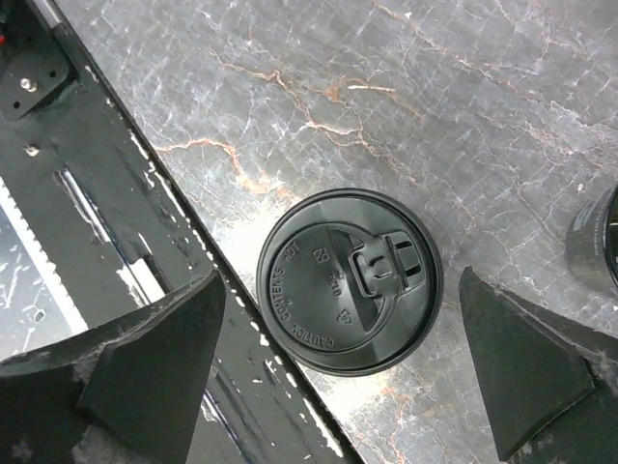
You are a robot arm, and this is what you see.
### How far are the spot at (358, 333) and the spot at (73, 431) from each other in cm? Just the number.
13.1

### Tell me the distance from the camera to the spot at (210, 147). Measure in cm. Just the number.
32.6

### Of the spot at (358, 333) and the spot at (45, 368), which lies nearer to the camera?
spot at (45, 368)

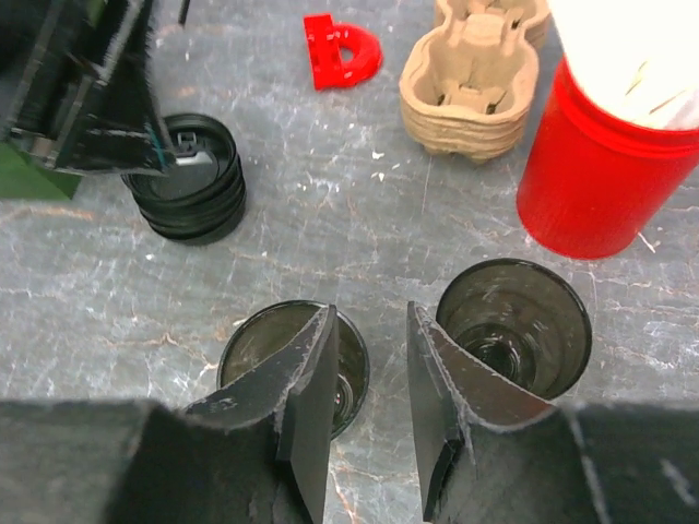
### How far are the spot at (265, 278) and the spot at (650, 205) from each other in cm? Just the number.
30.0

### Tell me the distance from the camera to the spot at (625, 324). Measure in cm. Just the number.
35.1

### Of the spot at (330, 185) and the spot at (641, 103), which lies nearer to the camera?
spot at (641, 103)

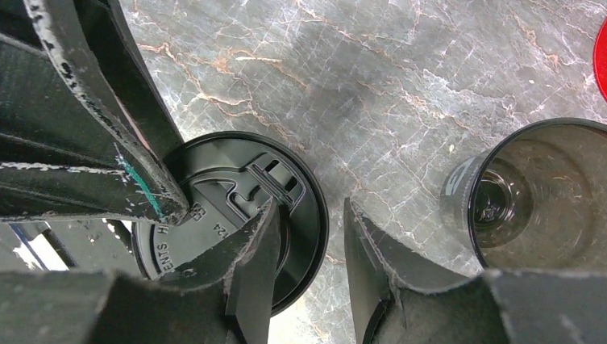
### How far are the spot at (373, 139) and the spot at (146, 190) from each other in cm? Just the number.
16.6

### Tell me the distance from the camera to the spot at (30, 42). Measure in cm. Just the number.
8.6

### Of the spot at (262, 145) and the spot at (546, 73), which lies nearer to the camera?
spot at (262, 145)

